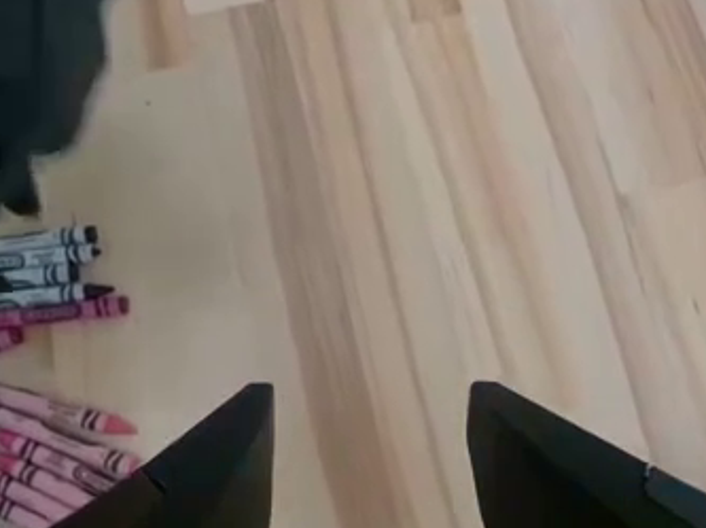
### If the gripper must move toward the maroon crayon at <98, 308>, should it shift right or left in this view?
[a] left [b] right
[a]

### Would you disagree or agree that, from the camera's view, the maroon crayon at <98, 308> is not on the gripper's right?
[a] agree [b] disagree
[a]

